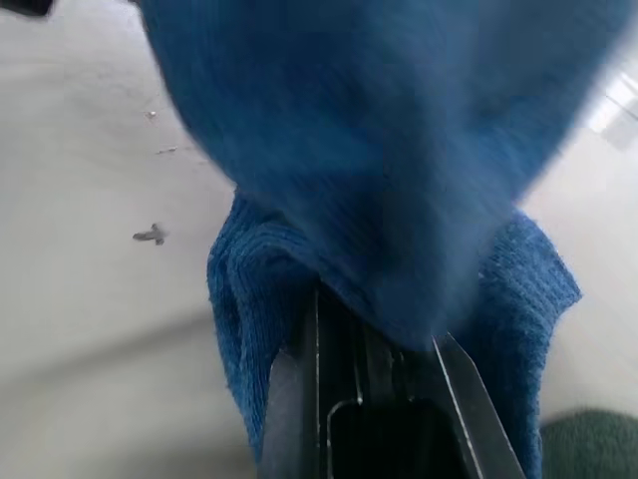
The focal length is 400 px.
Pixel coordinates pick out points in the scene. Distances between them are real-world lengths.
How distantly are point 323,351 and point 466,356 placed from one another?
0.92 inches

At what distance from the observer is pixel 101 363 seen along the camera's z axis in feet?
0.30

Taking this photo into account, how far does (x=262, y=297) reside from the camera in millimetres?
76

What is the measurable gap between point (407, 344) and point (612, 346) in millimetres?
82

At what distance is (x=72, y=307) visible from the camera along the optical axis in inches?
3.83

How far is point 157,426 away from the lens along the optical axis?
0.274 ft

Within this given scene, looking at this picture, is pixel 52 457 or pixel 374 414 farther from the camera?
pixel 52 457

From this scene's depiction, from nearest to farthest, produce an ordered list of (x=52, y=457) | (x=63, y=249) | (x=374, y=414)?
(x=374, y=414) → (x=52, y=457) → (x=63, y=249)

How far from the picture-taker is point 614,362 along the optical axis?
0.344 feet

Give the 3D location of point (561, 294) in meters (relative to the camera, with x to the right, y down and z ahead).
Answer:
(0.055, 0.012, 0.086)

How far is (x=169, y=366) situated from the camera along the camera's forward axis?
9.1 cm

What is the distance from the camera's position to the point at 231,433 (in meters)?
0.08

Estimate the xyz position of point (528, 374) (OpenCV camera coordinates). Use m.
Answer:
(0.041, 0.026, 0.075)

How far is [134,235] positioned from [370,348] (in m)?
0.08

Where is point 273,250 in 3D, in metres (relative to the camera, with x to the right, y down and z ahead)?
(-0.007, 0.002, 0.071)

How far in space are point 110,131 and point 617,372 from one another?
0.558ft

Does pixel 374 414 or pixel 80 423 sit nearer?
pixel 374 414

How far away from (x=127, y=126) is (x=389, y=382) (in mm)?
124

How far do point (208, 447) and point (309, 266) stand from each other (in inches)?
1.80

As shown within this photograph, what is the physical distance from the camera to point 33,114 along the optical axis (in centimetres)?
13.5

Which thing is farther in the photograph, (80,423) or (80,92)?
(80,92)

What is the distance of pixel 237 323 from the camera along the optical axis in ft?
0.28

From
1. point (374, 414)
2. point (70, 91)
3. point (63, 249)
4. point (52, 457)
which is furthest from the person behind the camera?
point (70, 91)
